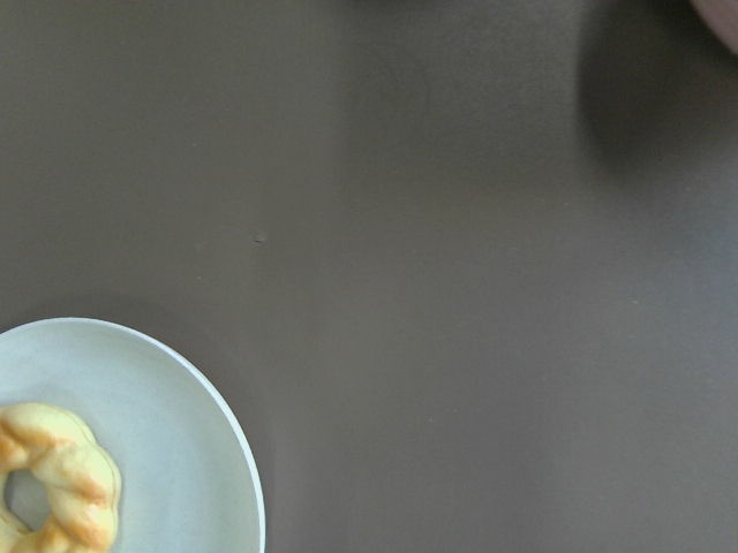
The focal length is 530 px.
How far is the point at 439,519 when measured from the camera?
264mm

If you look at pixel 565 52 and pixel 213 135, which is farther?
pixel 213 135

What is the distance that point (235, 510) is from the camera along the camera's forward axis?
273mm

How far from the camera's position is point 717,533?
243 millimetres

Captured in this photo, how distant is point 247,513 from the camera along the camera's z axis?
0.270m

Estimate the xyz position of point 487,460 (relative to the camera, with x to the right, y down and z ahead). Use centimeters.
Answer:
(5.7, 9.1, 26.1)

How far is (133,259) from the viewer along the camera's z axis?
294 mm

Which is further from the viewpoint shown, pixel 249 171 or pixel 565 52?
pixel 249 171

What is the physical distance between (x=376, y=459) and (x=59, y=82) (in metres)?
0.274

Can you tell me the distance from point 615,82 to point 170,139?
0.230 m

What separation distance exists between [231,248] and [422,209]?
0.104 m

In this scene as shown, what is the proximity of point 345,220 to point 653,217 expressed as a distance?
0.485 ft

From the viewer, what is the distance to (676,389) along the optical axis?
0.811ft

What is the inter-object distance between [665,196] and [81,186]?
1.002ft

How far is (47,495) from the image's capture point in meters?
0.270

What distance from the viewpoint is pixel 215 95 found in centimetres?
28.7

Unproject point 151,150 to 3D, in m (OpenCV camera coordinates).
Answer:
(-0.120, -0.068, 0.293)

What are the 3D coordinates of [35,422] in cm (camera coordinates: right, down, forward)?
(-17.2, 7.6, 27.2)

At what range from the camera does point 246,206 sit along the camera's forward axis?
0.929 ft

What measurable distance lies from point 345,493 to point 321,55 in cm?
22.7
